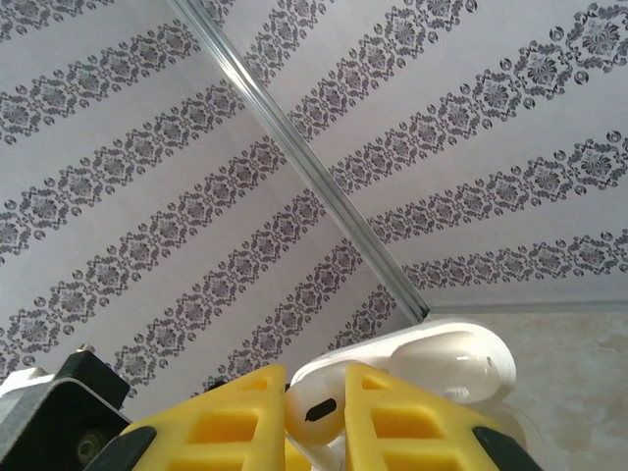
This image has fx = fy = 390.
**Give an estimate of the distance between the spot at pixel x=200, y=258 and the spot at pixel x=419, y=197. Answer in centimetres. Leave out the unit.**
40.4

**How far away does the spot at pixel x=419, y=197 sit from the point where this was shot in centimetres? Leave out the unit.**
69.1

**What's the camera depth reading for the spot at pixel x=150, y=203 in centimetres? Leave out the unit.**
65.4

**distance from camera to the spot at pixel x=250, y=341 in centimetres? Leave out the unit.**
70.1

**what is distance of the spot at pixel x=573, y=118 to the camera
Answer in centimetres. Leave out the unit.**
45.1

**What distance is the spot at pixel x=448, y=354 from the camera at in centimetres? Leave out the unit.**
9.3

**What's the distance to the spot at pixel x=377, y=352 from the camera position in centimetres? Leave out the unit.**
9.8

